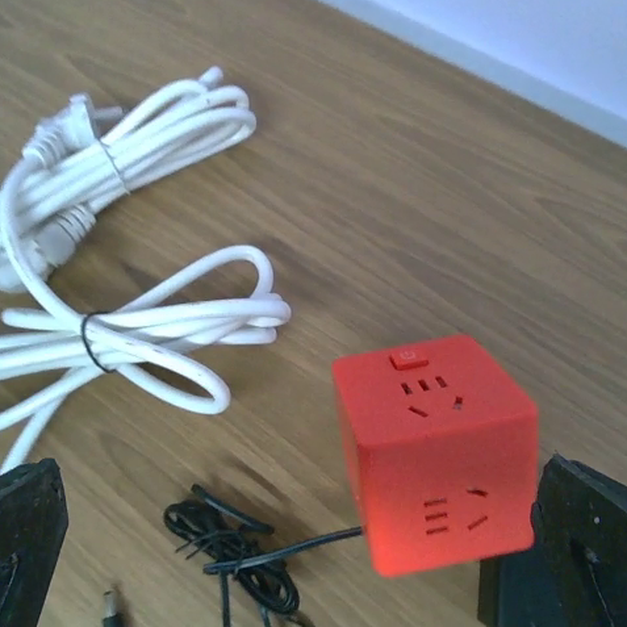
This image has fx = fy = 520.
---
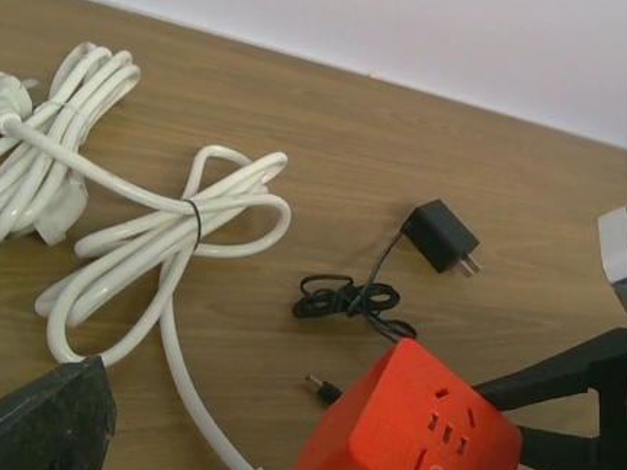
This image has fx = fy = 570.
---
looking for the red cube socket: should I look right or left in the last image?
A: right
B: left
A
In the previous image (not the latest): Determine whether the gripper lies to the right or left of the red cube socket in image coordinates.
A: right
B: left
B
